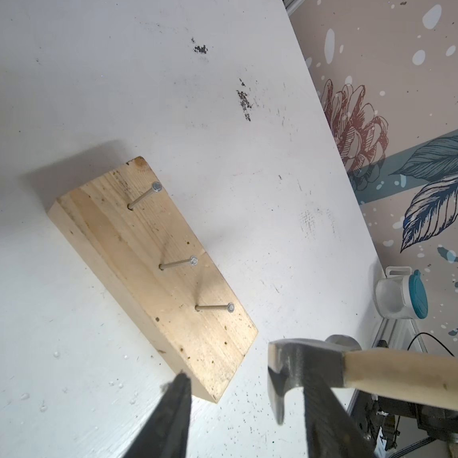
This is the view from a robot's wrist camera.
What distance along the pointing axis separates the jaws from the nail located at (157, 188)?
15.8 cm
How far is the wooden block located at (125, 241) from where the fingertips are?
15.8 cm
to point at the nail located at (157, 188) how must the gripper move in left right and up down
7.6 cm to the left, 1.4 cm up
